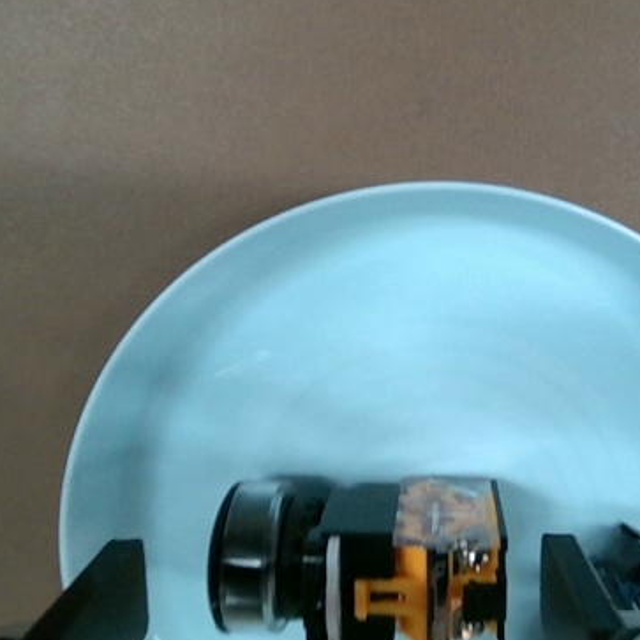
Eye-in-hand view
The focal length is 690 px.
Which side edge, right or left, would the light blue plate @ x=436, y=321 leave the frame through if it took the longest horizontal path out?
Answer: Left.
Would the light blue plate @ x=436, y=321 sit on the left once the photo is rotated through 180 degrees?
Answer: Yes.
